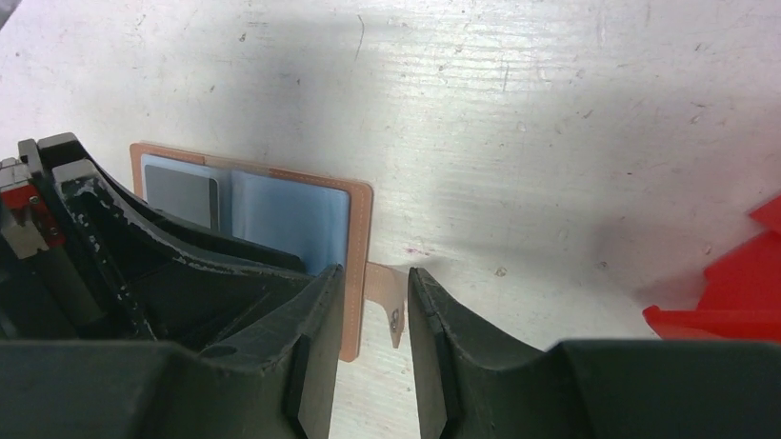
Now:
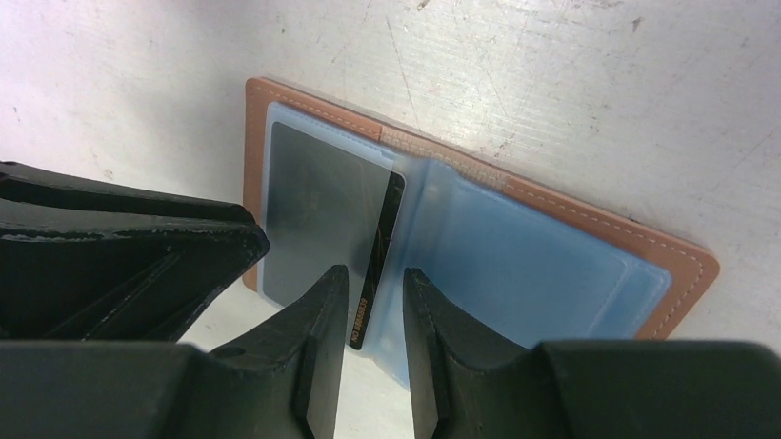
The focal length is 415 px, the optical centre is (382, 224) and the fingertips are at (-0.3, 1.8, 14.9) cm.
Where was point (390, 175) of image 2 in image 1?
[209, 181]
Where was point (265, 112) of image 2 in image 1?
[140, 160]
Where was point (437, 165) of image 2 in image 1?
[235, 171]
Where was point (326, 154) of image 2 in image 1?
[174, 177]
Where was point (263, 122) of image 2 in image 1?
[139, 165]
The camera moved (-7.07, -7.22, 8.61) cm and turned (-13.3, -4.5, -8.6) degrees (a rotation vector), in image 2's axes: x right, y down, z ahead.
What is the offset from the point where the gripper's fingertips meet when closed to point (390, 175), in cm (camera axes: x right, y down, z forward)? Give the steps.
Same point in image 1: (209, 181)
Lens distortion: small
Corrected for the turn = (209, 181) rotated by (13.3, 4.5, 8.6) degrees = (253, 58)
Shift in x = 253 - 390 = -137 px
Pixels from centre = 253 - 382 = -129 px
Depth = (focal length × move right - pixels from centre × move ahead) / shift = (415 × (-7.07) - (-129) × 8.61) / (-137) = (-2934.05 - (-1110.69)) / (-137) = -1823.36 / (-137) = 13.3 cm
Right of the camera = (x - centre x) × depth / focal length = (390 - 382) × 13.3 / 415 = 0.3 cm
Down from the camera = (y - centre y) × depth / focal length = (175 - 224) × 13.3 / 415 = -1.6 cm
From the fingertips = (right, down, depth) - fingertips = (0.3, -1.6, 13.3) - (-0.3, 1.8, 14.9) = (0.6, -3.4, -1.6) cm
Between the fingers? no
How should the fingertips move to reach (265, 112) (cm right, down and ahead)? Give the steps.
Same point in image 1: (140, 160)
Lens distortion: small
Corrected for the turn = (140, 160) rotated by (13.3, 4.5, 8.6) degrees = (186, 26)
Shift in y = 26 - 112 = -86 px
Pixels from centre = 26 - 224 = -198 px
Depth = (focal length × move down - pixels from centre × move ahead) / shift = (415 × (-7.22) - (-198) × 8.61) / (-86) = (-2996.3 - (-1704.78)) / (-86) = -1291.52 / (-86) = 15.0 cm
Right of the camera = (x - centre x) × depth / focal length = (265 - 382) × 15.0 / 415 = -4.2 cm
Down from the camera = (y - centre y) × depth / focal length = (112 - 224) × 15.0 / 415 = -4.0 cm
From the fingertips = (right, down, depth) - fingertips = (-4.2, -4.0, 15.0) - (-0.3, 1.8, 14.9) = (-3.9, -5.8, 0.1) cm
Between the fingers? no
